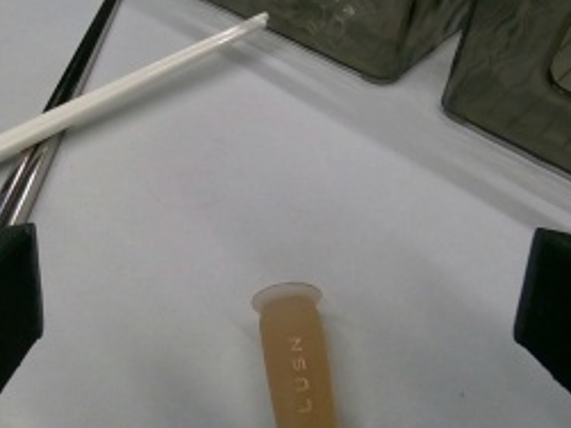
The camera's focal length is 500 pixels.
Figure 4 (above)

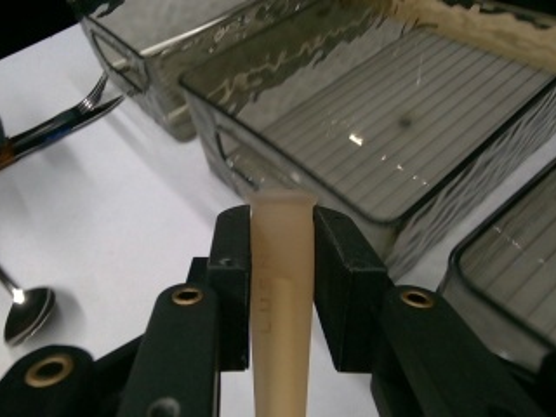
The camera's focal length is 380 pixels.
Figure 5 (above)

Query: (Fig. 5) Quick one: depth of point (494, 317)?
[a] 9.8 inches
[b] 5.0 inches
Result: b
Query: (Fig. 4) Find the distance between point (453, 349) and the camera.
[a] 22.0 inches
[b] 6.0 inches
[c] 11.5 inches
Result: b
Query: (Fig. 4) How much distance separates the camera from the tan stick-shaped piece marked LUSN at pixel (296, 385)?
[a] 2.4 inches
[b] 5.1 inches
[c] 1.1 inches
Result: b
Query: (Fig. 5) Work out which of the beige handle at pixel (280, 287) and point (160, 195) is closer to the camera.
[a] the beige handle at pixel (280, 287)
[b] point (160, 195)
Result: a
